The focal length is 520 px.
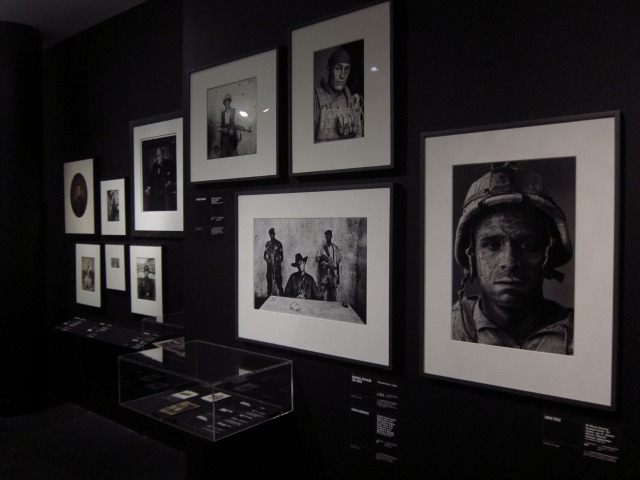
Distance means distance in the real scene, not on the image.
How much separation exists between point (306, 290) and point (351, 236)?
1.32ft

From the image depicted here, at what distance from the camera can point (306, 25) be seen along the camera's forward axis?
2.68 metres

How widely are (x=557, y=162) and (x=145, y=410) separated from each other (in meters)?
2.26

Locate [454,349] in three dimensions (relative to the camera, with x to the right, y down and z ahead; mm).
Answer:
(572, 466, 2227)

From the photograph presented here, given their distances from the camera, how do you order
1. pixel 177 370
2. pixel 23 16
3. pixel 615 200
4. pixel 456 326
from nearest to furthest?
pixel 615 200 < pixel 456 326 < pixel 177 370 < pixel 23 16

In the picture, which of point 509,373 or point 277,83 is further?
point 277,83

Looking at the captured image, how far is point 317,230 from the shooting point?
8.77 feet

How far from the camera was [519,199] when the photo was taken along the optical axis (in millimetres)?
2041

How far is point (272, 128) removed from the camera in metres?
2.84

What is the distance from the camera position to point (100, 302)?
16.8 feet

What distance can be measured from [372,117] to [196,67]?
54.8 inches

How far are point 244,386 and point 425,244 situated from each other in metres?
1.10

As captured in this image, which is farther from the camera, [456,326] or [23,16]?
[23,16]

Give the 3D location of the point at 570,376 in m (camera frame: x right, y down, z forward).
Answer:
(0.93, 0.51, 1.95)

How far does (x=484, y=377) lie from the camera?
84.4 inches

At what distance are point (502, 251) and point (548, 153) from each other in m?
0.41

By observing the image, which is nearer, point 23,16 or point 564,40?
point 564,40

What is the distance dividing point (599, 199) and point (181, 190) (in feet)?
10.1

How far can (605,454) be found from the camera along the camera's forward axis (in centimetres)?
192

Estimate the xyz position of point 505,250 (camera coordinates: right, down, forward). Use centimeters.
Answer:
(74, 4, 208)

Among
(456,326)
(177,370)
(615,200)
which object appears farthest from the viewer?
(177,370)

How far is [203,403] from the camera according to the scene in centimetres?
247

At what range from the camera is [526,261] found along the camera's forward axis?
79.9 inches
